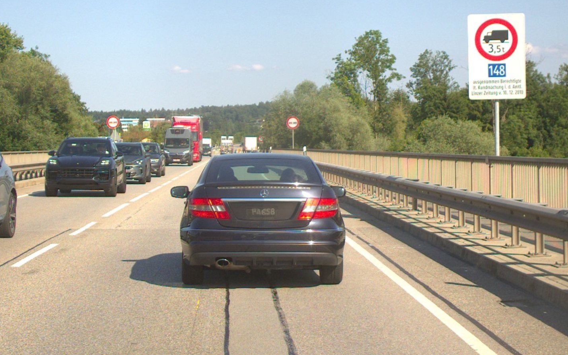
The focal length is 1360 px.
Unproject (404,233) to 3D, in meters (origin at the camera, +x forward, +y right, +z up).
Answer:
(23.56, 2.08, -0.95)

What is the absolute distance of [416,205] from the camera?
27710 mm

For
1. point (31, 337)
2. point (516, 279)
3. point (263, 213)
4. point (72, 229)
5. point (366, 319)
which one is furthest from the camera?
point (72, 229)

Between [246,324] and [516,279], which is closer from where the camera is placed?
[246,324]

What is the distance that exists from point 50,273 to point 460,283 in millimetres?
4772

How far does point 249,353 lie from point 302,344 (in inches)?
26.2

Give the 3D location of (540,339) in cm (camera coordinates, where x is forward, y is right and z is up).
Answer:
(1084, 202, -127)

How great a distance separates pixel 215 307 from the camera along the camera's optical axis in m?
12.9

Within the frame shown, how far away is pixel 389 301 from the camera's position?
44.0 ft

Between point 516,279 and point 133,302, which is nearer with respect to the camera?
point 133,302

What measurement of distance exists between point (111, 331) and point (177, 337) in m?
0.65

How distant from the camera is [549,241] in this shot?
1570cm

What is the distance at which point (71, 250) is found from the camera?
63.6 ft

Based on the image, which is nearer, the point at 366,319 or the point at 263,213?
the point at 366,319

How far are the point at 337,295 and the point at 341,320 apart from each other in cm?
192

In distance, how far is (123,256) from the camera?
18455mm

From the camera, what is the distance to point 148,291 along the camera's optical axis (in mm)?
14102

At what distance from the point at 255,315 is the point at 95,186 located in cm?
2630

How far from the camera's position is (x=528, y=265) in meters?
15.5

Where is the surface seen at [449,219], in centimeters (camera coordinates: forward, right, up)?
(2379, 287, -72)

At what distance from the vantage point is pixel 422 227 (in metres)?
22.8

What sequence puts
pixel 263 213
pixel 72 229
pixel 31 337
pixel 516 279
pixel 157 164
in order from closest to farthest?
1. pixel 31 337
2. pixel 263 213
3. pixel 516 279
4. pixel 72 229
5. pixel 157 164

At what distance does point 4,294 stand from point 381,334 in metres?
4.49
